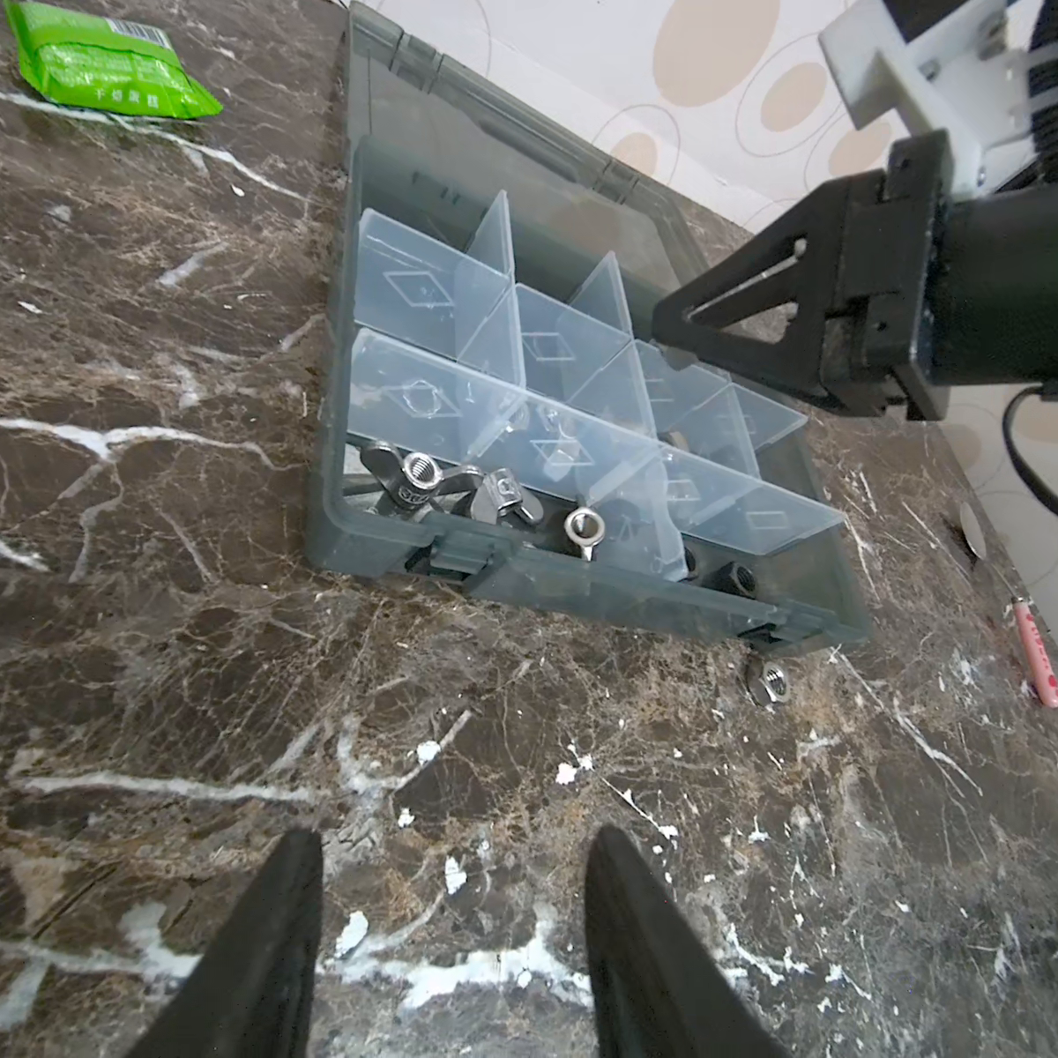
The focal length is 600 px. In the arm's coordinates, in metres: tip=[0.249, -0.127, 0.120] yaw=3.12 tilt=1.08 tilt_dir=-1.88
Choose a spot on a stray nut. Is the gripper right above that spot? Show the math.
Stray nut: at (767, 677)
Where the gripper would land: (269, 894)
Gap right in the picture: about 0.253 m
Gap up in the picture: about 0.096 m
Picture right, in the arm's axes = (cos(yaw), sin(yaw)) = (cos(3.12), sin(3.12)) = (-1.000, 0.022)
Picture up, in the arm's axes = (-sin(yaw), cos(yaw)) = (-0.022, -1.000)
Move = gap right * picture right + gap up * picture up = 0.253 * (-1.000, 0.022) + 0.096 * (-0.022, -1.000) = (-0.255, -0.090) m
New position = tip + move = (0.249, -0.127) + (-0.255, -0.090) = (-0.006, -0.217) m
Distance to move = sqrt((-0.255)^2 + (-0.090)^2) = 0.270 m
Lined up (within 0.02 m)? 0.270 >= 0.02, so no
